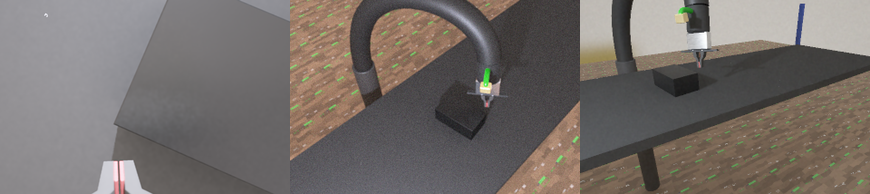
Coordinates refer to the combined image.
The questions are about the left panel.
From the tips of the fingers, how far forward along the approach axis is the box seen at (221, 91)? ~1.3 centimetres
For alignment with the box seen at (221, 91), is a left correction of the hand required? No
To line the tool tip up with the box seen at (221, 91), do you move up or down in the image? Up
